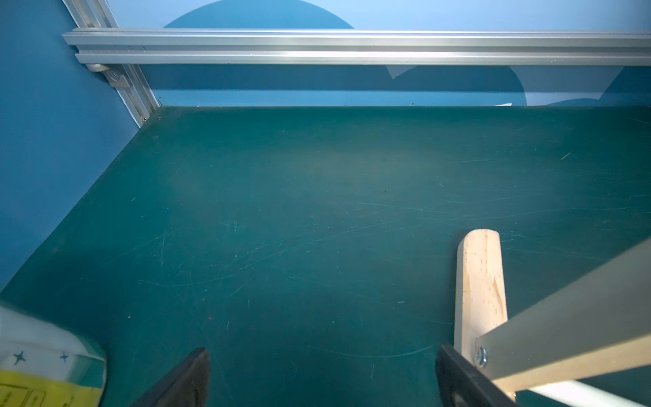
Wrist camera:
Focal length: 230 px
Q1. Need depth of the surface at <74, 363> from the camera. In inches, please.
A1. 5.0

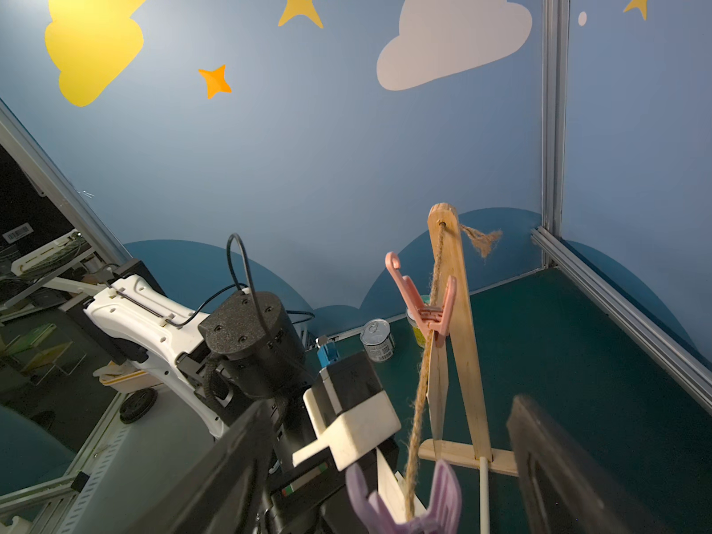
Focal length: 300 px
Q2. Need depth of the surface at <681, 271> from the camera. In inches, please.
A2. 17.0

